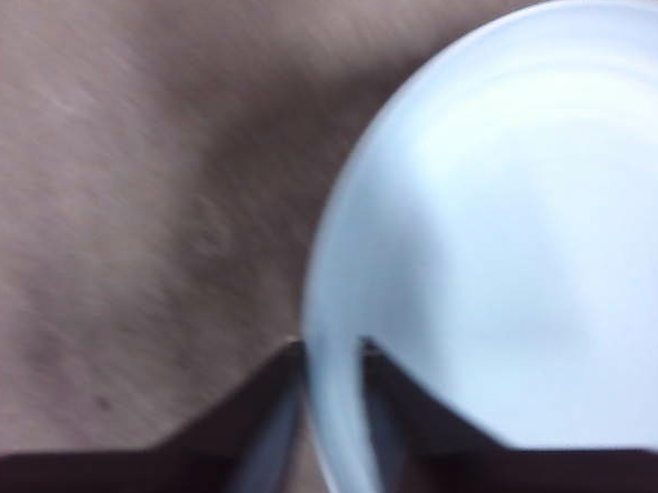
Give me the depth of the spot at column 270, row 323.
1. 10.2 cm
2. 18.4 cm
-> 2
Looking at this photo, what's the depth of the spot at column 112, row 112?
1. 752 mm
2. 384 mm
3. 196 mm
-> 3
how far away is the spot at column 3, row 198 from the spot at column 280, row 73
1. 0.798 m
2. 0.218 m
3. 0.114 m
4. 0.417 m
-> 3
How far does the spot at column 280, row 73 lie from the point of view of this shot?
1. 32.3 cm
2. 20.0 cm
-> 2
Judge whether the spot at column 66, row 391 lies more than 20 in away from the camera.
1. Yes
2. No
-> 2
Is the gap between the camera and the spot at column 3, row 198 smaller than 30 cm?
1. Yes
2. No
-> 1
